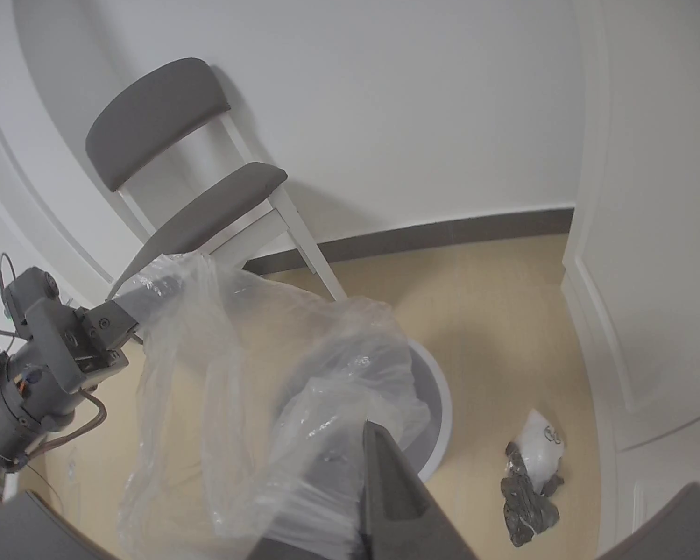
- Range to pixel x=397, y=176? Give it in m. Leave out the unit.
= 0.610
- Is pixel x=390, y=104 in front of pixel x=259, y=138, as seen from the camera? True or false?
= True.
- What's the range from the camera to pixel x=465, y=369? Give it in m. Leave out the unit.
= 0.446
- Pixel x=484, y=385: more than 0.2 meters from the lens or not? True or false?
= True.
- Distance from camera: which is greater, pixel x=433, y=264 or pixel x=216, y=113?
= pixel x=433, y=264
